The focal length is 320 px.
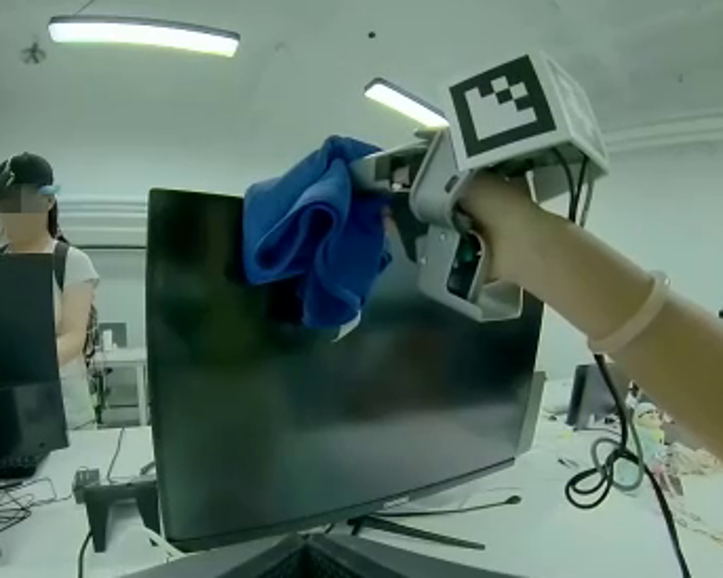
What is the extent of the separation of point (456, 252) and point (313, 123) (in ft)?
12.15

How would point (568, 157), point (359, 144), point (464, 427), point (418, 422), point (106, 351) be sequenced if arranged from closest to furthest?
point (568, 157) < point (359, 144) < point (418, 422) < point (464, 427) < point (106, 351)

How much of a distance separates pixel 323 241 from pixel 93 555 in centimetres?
53.2

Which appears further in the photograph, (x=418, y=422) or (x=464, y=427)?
(x=464, y=427)

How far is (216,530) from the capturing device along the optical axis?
9.42 inches

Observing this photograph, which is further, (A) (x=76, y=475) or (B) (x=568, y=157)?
(A) (x=76, y=475)

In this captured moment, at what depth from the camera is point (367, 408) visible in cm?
34.7

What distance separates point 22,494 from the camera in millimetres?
312

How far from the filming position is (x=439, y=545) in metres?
0.40

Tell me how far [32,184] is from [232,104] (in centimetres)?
282.2

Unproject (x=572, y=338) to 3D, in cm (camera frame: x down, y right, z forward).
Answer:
(37.7, 206.6, 291.8)

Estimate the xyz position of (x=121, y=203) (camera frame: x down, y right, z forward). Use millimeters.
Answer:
(-842, -1952, 2292)

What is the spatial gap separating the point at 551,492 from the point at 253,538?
0.68 meters

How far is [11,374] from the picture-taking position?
1.088ft

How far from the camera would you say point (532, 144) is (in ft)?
0.55

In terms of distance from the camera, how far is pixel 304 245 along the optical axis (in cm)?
25.9

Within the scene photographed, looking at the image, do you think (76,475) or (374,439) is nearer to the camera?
(374,439)

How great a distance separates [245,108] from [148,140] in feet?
3.26

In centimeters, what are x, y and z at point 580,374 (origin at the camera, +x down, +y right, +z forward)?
(26.5, 81.5, 106.3)

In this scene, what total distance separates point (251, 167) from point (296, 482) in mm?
3366

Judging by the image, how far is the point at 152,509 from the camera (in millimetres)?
331

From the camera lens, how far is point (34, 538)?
8.96 inches

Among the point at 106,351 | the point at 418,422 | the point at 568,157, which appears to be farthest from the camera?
the point at 106,351
